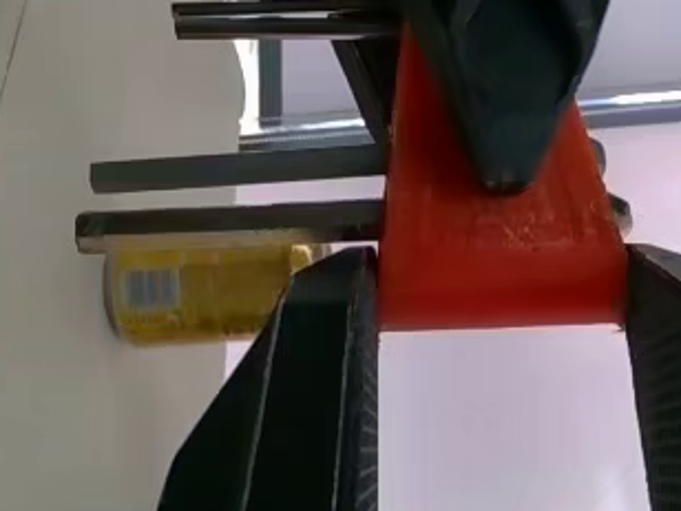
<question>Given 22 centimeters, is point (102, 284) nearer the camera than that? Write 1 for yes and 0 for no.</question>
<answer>0</answer>
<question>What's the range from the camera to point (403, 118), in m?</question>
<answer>~0.11 meters</answer>
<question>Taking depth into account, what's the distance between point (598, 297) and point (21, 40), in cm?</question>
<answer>~37 centimeters</answer>
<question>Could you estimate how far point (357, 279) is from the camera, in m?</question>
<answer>~0.09 meters</answer>
